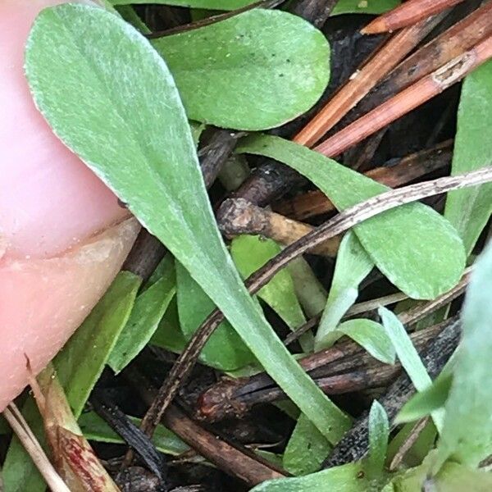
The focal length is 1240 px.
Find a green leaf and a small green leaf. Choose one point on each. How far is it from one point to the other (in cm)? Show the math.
Green leaf: pixel (150, 165), depth ≈ 8.9 cm
Small green leaf: pixel (387, 232), depth ≈ 8.9 cm
Difference in the image plane ≈ 1.8 cm
Depth difference = 8.9 - 8.9 = 0.0 cm
Total distance = √(difference in the image plane² + depth difference²) = √(1.8² + 0.0²) = 1.8 cm
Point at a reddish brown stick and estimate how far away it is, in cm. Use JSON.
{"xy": [380, 175], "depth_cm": 9.5}
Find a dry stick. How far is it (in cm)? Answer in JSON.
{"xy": [322, 372], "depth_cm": 9.2}
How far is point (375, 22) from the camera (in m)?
0.093
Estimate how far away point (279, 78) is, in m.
0.090
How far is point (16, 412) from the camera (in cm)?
9.2
